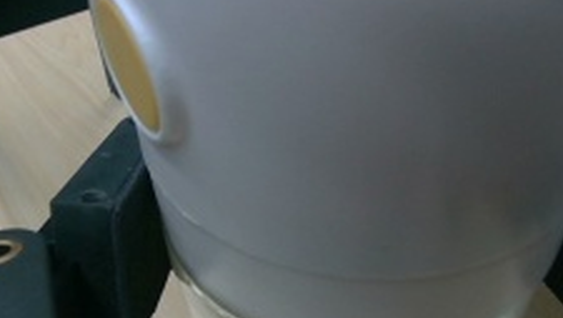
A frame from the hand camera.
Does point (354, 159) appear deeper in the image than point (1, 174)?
nope
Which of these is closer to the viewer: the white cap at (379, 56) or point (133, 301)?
the white cap at (379, 56)
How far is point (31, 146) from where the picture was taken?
0.444 m
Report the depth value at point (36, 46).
0.575 m
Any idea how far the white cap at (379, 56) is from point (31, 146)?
0.451 m
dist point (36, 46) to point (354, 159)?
0.599 m
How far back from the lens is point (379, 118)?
0.050 m
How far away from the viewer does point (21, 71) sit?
0.537 m
